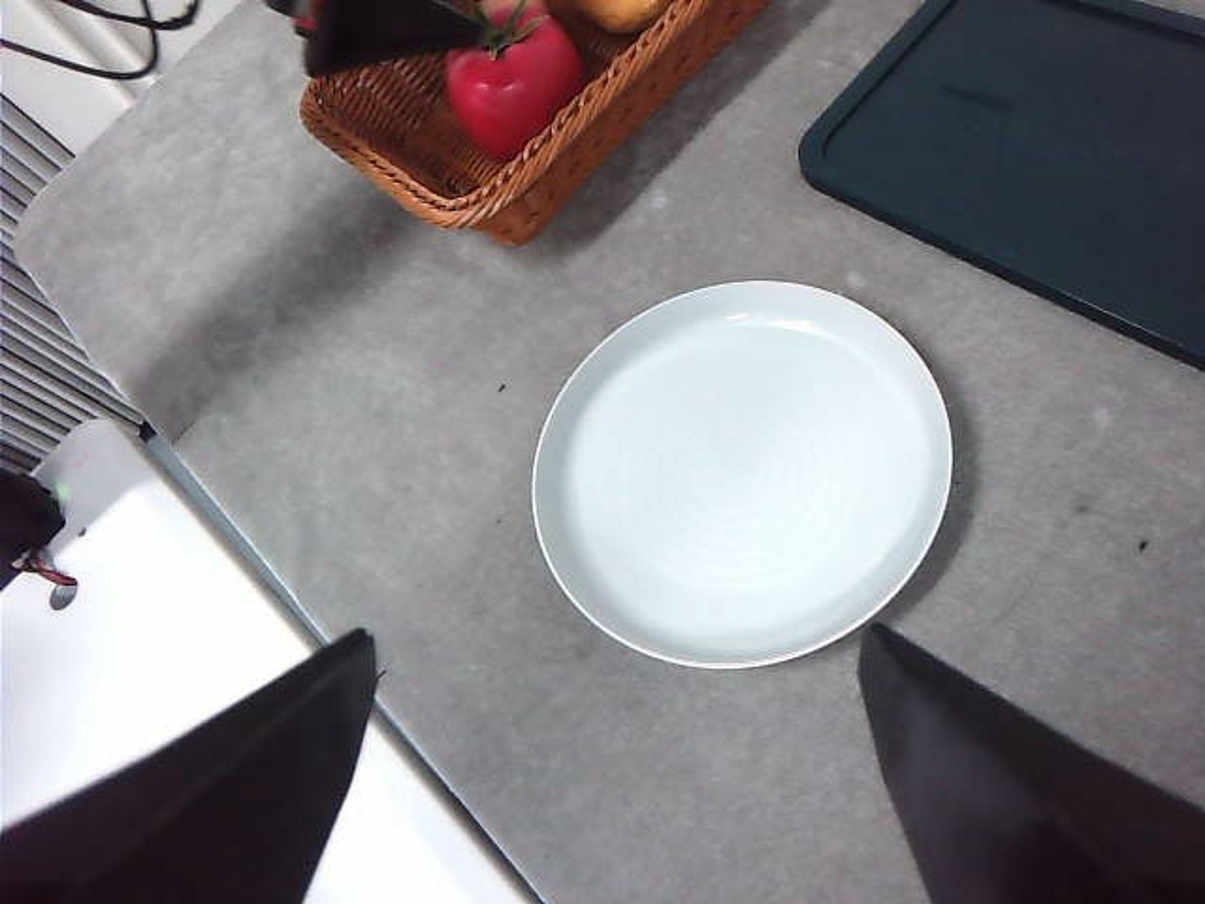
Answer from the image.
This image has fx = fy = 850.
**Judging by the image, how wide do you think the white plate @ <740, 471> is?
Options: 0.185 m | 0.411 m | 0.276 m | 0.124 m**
0.185 m

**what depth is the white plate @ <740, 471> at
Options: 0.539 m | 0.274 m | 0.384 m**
0.384 m

